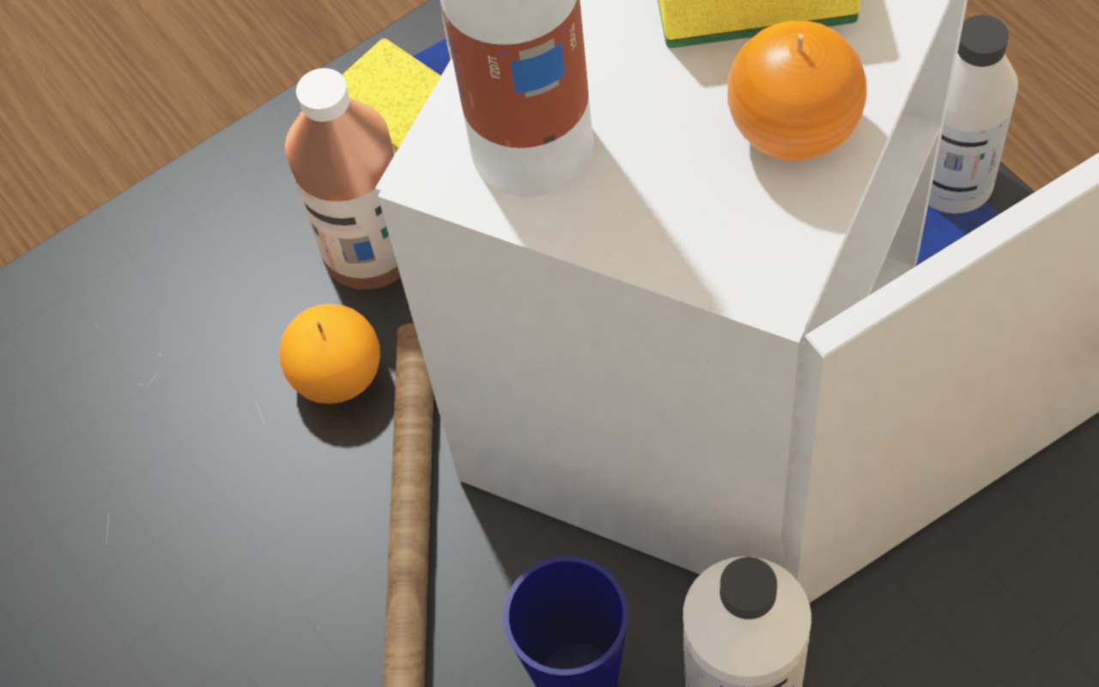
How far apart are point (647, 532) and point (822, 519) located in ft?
0.452

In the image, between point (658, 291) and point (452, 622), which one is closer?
point (658, 291)

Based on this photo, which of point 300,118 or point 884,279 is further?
point 884,279

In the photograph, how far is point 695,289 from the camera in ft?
2.714

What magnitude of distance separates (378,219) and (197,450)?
0.192m

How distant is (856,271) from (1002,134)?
209mm

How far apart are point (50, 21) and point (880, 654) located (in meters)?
1.502

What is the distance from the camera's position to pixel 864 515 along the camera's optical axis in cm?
101.7

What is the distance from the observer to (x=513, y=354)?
0.951 metres

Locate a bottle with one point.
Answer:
[974,118]

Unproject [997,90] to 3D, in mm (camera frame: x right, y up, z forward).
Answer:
(277, 157, 1114)

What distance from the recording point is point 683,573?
1107 mm

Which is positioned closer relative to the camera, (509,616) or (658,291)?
(658,291)

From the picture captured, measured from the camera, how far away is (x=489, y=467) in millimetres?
1105

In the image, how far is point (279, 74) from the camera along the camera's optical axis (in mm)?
2130

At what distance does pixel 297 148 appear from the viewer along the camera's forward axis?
1116 millimetres

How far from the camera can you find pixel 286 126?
4.259 feet

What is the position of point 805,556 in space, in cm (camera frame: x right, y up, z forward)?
(14.4, -11.9, 101.1)
